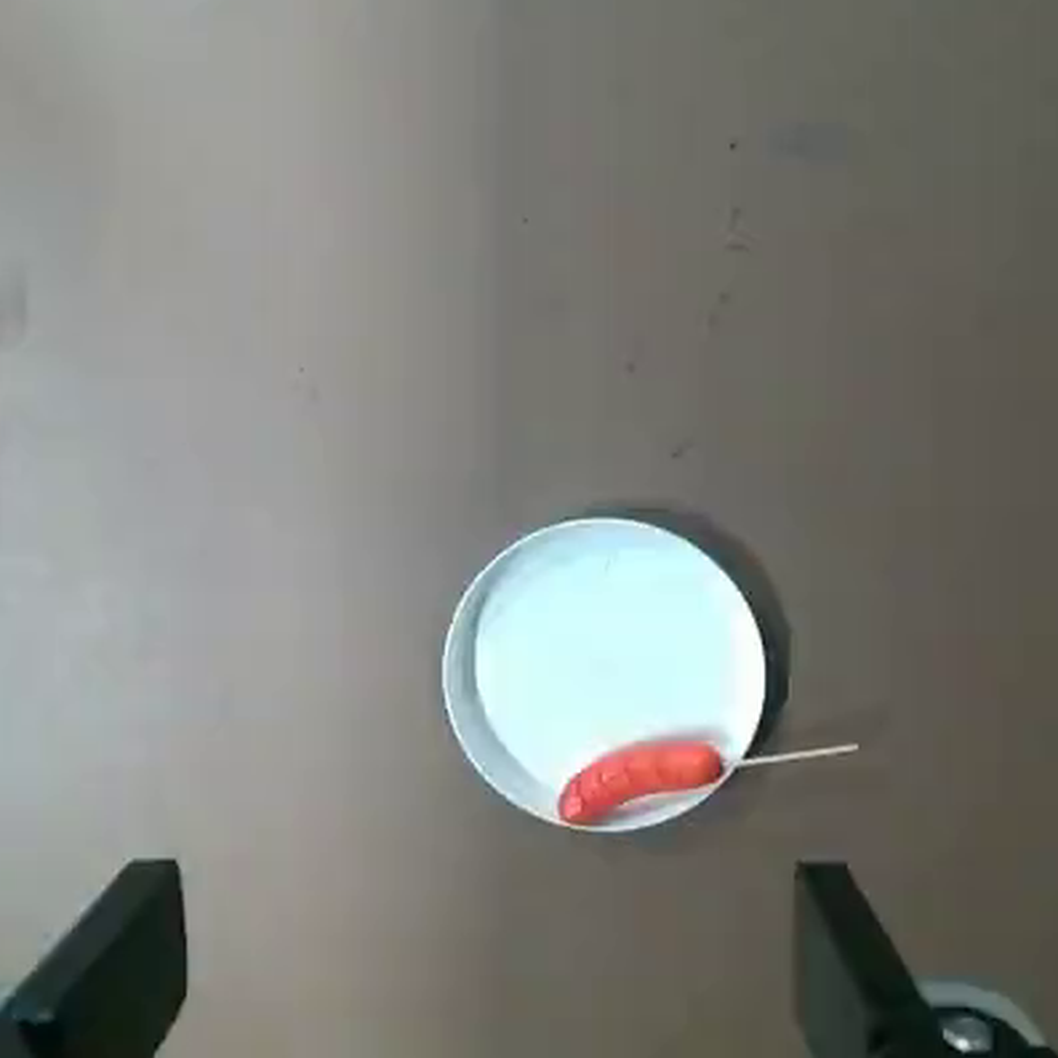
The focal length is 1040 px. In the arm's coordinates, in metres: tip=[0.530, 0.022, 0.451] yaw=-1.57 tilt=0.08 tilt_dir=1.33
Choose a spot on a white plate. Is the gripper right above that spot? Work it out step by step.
White plate: at (598, 638)
Going straight down, the gripper lands at: (601, 532)
Gap right in the picture: about -0.002 m
Gap up in the picture: about -0.063 m
Picture right, in the arm's axes = (cos(yaw), sin(yaw)) = (cos(-1.57), sin(-1.57)) = (0.001, -1.000)
Picture up, in the arm's axes = (-sin(yaw), cos(yaw)) = (1.000, 0.001)
Move = gap right * picture right + gap up * picture up = -0.002 * (0.001, -1.000) + (-0.063) * (1.000, 0.001) = (-0.063, 0.002) m
New position = tip + move = (0.530, 0.022) + (-0.063, 0.002) = (0.467, 0.024) m
Distance to move = sqrt((-0.063)^2 + 0.002^2) = 0.063 m
Lined up (within 0.02 m)? 0.063 >= 0.02, so no
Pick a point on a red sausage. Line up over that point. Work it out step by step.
Red sausage: at (651, 766)
Going straight down, the gripper lands at: (601, 532)
Gap right in the picture: about 0.029 m
Gap up in the picture: about -0.132 m
Picture right, in the arm's axes = (cos(yaw), sin(yaw)) = (cos(-1.57), sin(-1.57)) = (0.001, -1.000)
Picture up, in the arm's axes = (-sin(yaw), cos(yaw)) = (1.000, 0.001)
Move = gap right * picture right + gap up * picture up = 0.029 * (0.001, -1.000) + (-0.132) * (1.000, 0.001) = (-0.132, -0.029) m
New position = tip + move = (0.530, 0.022) + (-0.132, -0.029) = (0.398, -0.007) m
Distance to move = sqrt((-0.132)^2 + (-0.029)^2) = 0.135 m
Lined up to begin with (within 0.02 m)? 0.135 >= 0.02, so no
